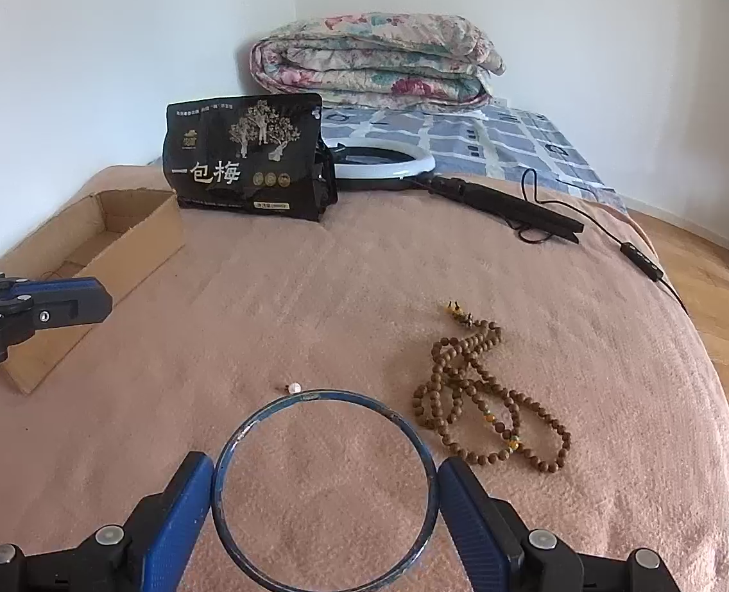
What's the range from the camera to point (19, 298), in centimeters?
12.5 cm.
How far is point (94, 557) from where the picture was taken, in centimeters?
5.2 cm.
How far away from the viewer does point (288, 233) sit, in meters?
0.434 m.
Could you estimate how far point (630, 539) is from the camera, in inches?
6.6 in.
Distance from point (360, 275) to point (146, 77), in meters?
0.781 m.
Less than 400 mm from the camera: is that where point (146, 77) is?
No.
